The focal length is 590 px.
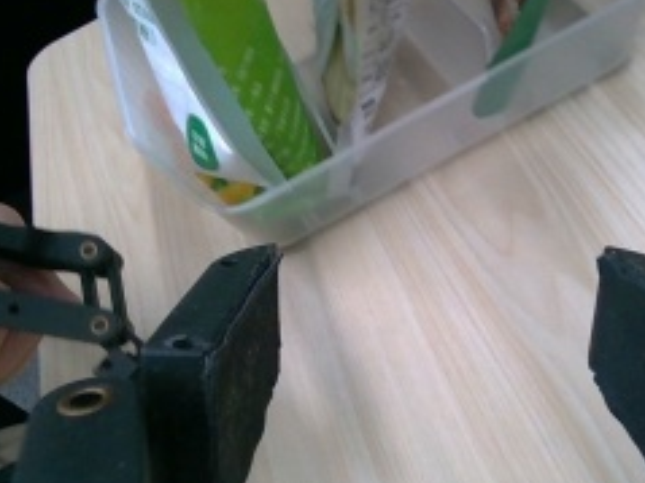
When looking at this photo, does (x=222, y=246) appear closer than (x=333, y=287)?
No

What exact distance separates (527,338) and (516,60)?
0.115 metres

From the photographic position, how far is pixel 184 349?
0.233 ft

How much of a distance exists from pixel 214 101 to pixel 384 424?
141 millimetres

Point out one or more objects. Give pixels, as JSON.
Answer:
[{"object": "clear bin", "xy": [443, 122]}]

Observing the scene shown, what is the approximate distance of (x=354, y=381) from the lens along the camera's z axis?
25.0cm

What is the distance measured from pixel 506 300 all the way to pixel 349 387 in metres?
0.076

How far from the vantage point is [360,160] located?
0.254m

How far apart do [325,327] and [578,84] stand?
16.9 centimetres

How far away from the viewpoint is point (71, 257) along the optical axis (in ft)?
0.578

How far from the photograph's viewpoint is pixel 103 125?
1.326ft

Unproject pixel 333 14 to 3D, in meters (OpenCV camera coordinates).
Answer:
(0.005, -0.098, 0.254)

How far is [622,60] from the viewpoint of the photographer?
27.2 cm

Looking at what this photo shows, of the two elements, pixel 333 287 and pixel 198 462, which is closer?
pixel 198 462

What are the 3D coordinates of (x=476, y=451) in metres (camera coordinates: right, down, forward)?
(0.058, 0.080, 0.217)

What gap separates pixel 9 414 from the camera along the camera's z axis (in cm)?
58.5

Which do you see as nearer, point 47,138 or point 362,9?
point 362,9

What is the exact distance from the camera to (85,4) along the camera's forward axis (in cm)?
93.9
